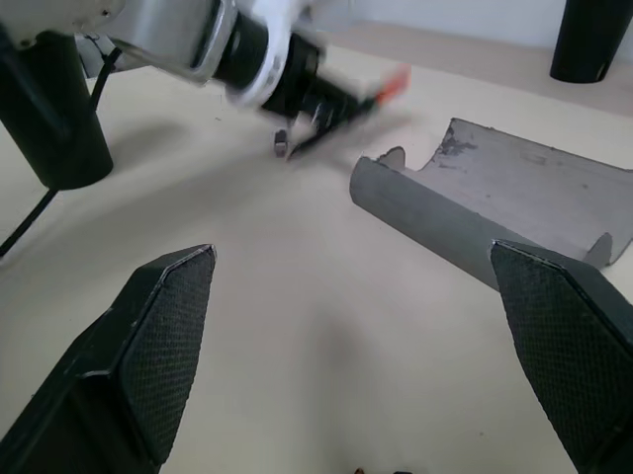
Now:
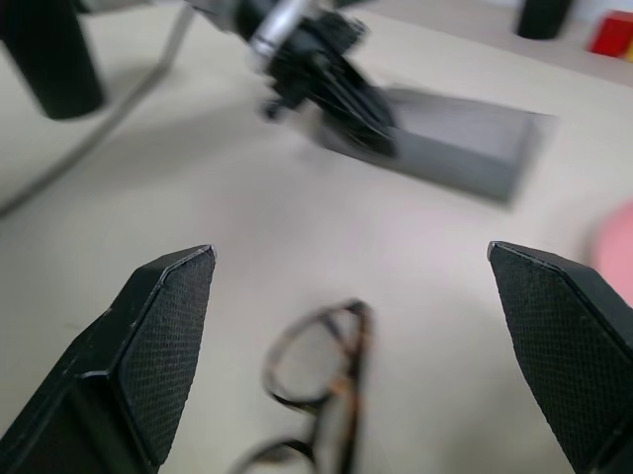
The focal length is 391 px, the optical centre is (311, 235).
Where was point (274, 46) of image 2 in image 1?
moved
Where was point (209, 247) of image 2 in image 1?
on the gripper
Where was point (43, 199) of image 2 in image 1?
[34, 289]
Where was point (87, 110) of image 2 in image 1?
[100, 176]
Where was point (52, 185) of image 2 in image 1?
[49, 269]
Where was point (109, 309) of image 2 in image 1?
on the gripper
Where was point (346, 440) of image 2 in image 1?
out of view
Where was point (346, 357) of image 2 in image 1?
out of view
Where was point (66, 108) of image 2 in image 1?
[77, 175]
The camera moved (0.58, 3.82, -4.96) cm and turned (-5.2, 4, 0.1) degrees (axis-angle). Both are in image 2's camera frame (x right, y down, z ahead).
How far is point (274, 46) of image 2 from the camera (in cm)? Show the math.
Match in image 1: it moved, so can't triangulate
Estimated depth ≈ 25.2 cm
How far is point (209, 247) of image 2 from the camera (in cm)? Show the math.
Match in image 1: it moves with the camera, so can't triangulate
Estimated depth ≈ 9.7 cm
